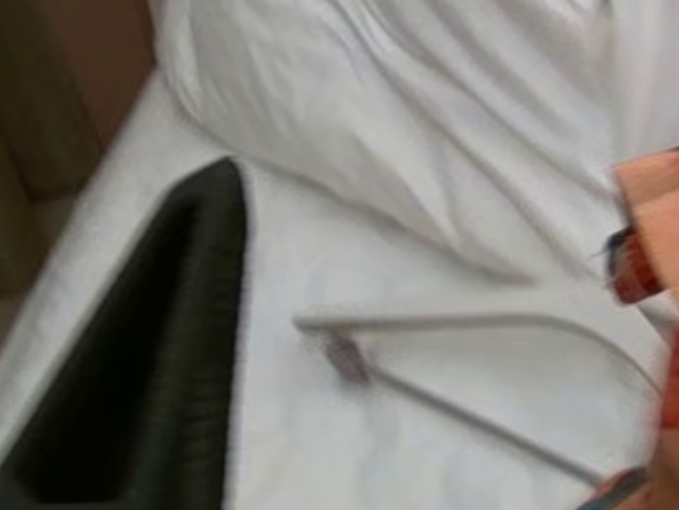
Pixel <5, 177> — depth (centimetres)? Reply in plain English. About 169.7 cm.
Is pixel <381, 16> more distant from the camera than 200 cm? no
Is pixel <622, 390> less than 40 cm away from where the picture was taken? no
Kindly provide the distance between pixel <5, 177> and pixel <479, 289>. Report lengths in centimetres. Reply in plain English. About 104.9 cm.
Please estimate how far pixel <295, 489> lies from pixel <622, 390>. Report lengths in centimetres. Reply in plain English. Somewhere around 25.9 cm.
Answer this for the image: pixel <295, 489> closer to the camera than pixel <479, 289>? yes
